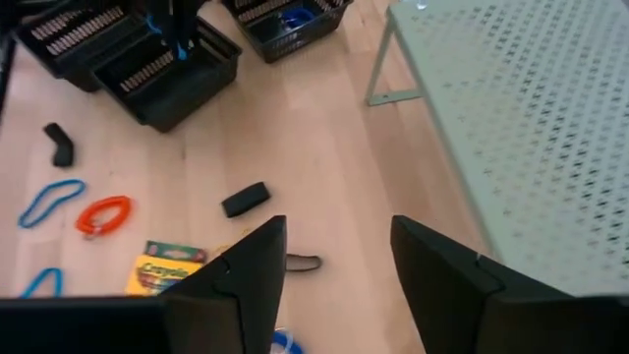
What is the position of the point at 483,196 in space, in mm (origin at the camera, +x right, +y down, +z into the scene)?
(122, 15, 228)

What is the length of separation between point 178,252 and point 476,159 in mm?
308

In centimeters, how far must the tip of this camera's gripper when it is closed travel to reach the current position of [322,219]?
26.8

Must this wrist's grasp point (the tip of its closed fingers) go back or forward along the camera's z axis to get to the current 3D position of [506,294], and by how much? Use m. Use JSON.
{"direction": "back", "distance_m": 0.051}

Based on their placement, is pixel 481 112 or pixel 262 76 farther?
pixel 262 76

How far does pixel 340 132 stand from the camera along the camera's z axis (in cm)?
42.3

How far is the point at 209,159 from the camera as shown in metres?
0.402

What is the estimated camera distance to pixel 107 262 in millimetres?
349

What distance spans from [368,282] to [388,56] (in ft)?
1.070

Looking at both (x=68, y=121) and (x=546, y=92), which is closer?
(x=546, y=92)

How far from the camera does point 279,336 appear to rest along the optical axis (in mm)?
321

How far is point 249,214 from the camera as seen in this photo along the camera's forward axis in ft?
1.230

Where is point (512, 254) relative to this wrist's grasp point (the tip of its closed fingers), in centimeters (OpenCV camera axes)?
(12.2, 3.4, 10.2)

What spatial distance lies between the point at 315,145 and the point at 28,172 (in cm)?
35.5

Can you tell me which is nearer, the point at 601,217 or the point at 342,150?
the point at 601,217

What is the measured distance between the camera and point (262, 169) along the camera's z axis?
398 mm

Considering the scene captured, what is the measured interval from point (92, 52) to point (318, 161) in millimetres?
370

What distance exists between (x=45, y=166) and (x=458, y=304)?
48.8 centimetres

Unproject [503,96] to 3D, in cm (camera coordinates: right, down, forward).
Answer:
(15.9, -6.5, 26.5)

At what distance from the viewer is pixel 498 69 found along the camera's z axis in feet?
0.908

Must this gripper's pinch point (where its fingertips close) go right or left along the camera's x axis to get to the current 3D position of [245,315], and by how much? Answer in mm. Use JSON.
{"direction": "left", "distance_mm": 24}

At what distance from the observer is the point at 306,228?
1.215 ft

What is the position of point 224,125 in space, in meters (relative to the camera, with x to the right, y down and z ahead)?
(-0.117, -0.066, 0.423)

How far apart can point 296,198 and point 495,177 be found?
217 mm

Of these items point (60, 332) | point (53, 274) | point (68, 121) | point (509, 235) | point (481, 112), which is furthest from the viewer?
point (68, 121)

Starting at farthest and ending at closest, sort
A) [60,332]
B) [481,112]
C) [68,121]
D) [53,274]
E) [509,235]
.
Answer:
[68,121] > [53,274] > [481,112] > [509,235] > [60,332]

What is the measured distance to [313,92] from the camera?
1.469ft
